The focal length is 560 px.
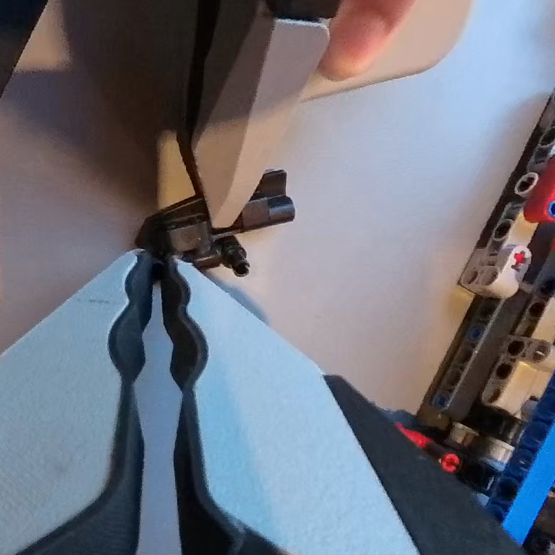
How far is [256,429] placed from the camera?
84mm

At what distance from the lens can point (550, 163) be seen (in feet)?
0.63

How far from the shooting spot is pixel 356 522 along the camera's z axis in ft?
0.24

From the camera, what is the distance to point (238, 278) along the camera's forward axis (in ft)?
0.56

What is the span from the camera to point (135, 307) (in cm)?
10.9

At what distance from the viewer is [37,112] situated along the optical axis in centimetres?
14.8
